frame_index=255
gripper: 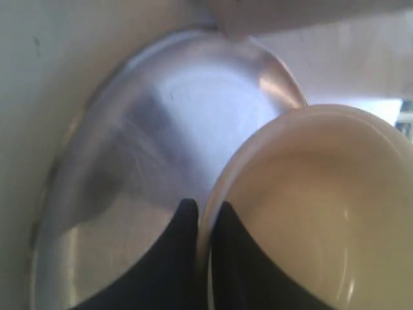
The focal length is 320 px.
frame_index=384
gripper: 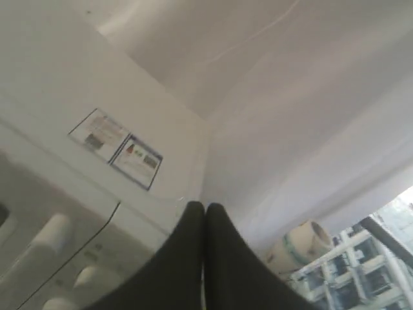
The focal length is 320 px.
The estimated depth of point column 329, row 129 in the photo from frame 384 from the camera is 649 mm.
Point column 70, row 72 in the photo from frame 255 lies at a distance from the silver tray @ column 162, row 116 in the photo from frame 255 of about 57 mm.
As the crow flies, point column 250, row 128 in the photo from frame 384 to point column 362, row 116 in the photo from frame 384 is 217 mm.
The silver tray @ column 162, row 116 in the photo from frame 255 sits 197 mm from the camera.
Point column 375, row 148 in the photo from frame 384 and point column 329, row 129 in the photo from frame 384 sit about 101 mm from each other.
